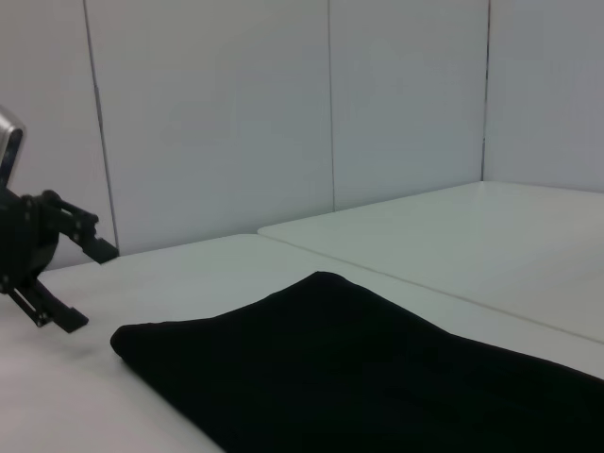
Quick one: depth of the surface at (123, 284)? about 67.6 centimeters
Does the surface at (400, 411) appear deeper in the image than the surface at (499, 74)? no
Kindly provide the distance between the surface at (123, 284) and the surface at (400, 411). about 41.3 centimeters
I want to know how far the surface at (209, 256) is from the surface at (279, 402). about 40.7 centimeters
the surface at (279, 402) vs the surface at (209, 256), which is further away the surface at (209, 256)
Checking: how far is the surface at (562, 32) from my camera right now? about 103.9 centimeters
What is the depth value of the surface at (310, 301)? about 57.5 centimeters
